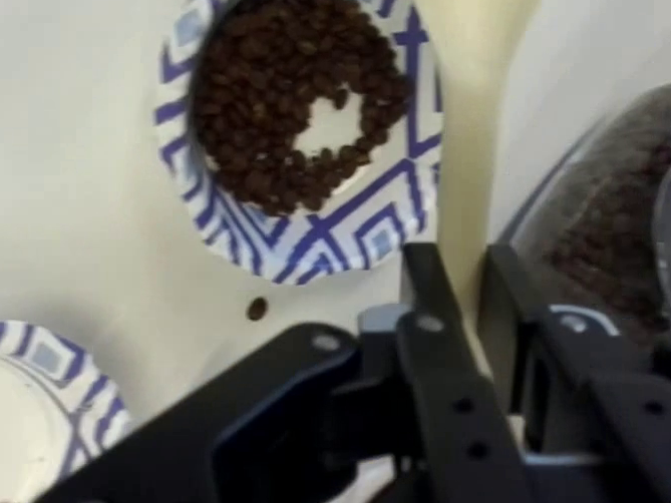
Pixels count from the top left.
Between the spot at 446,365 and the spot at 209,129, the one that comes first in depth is the spot at 446,365.
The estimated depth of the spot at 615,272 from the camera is 32.9 cm.
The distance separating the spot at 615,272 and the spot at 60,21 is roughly 25.2 cm.
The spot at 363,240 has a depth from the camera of 33.5 cm.
